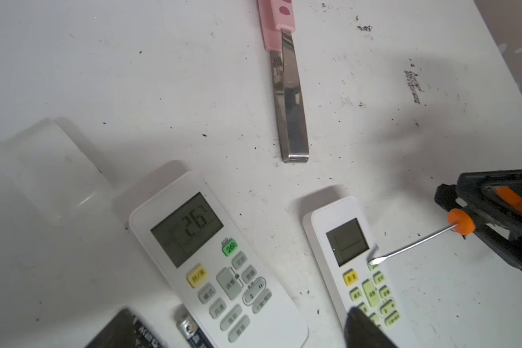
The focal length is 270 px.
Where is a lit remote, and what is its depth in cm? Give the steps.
Position in the image: (213, 277)
Opposite edges: (188, 311), (260, 259)
Size in the image = √((260 − 188)² + (311 − 259)²) = 89 px
Real size ≈ 5.3 cm
Depth = focal length × real size ÷ size in the image = 270 × 5.3 ÷ 89 = 16.1 cm
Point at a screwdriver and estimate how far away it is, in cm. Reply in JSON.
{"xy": [462, 222], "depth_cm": 20.4}
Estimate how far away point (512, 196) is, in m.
0.19
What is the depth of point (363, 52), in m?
0.32
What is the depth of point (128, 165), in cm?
18.0
